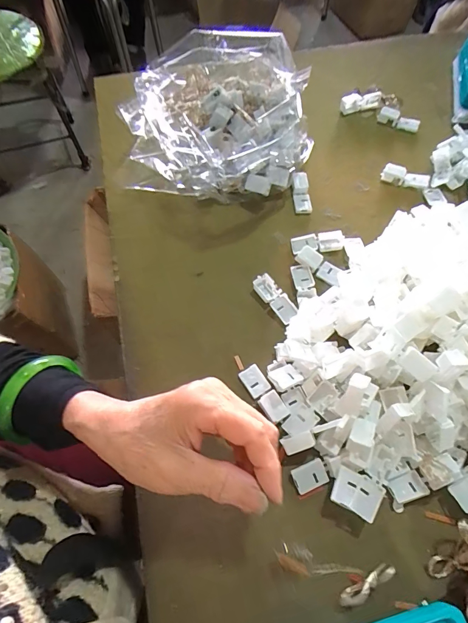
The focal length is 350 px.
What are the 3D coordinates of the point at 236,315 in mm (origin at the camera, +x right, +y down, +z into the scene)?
(3, 4, 353)

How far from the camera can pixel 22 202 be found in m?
1.322

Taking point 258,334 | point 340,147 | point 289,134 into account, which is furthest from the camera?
point 340,147

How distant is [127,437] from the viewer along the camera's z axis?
8.40 inches

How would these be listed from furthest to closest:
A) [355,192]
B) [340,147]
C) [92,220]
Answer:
1. [92,220]
2. [340,147]
3. [355,192]

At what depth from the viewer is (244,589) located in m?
0.251

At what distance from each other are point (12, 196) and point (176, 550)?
1.463 meters

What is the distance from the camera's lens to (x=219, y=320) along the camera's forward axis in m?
0.352

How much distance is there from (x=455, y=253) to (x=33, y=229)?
1.423 m

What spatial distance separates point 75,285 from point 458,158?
1.188 m

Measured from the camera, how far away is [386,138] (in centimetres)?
47.5

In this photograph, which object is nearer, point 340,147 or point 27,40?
point 340,147

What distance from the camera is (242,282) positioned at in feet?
1.211

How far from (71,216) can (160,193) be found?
107.6 cm

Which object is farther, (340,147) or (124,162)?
(340,147)

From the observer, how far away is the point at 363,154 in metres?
0.464

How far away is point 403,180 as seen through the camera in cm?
42.6

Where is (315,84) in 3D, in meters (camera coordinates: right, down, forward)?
(0.123, -0.343, 0.521)

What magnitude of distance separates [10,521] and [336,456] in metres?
0.270

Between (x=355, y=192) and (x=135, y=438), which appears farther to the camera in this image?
(x=355, y=192)

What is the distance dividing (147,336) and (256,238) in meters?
0.163

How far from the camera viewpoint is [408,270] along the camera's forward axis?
31.8cm

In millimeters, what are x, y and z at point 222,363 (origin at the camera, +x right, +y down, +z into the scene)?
(-11, 50, 330)
